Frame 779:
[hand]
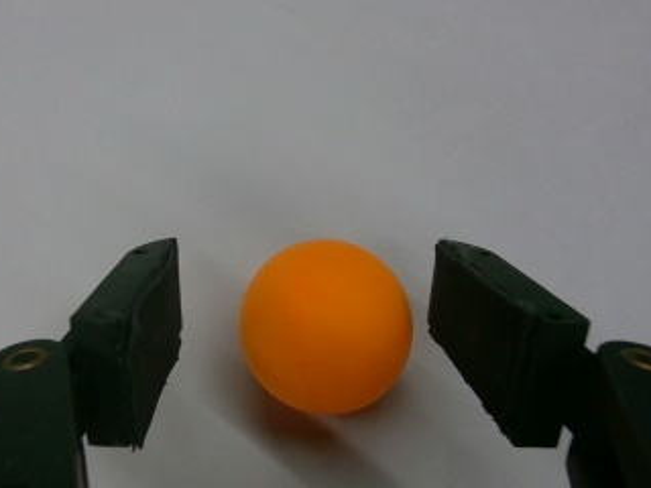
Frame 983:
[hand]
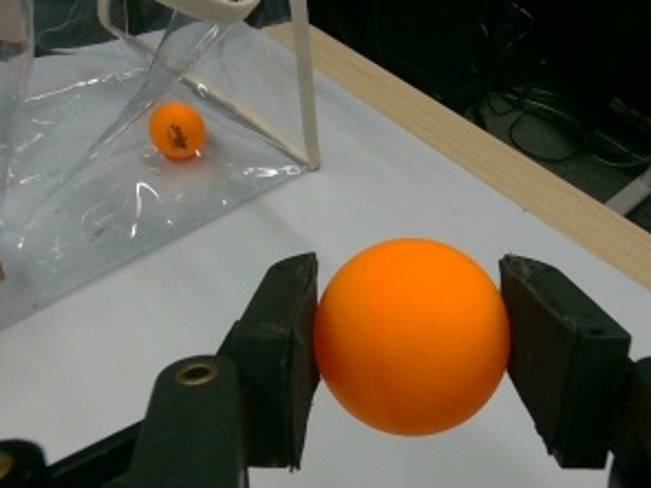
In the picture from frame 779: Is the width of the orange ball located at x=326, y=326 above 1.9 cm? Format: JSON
{"answer": true}
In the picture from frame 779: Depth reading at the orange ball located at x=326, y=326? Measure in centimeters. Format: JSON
{"answer_cm": 8.7}
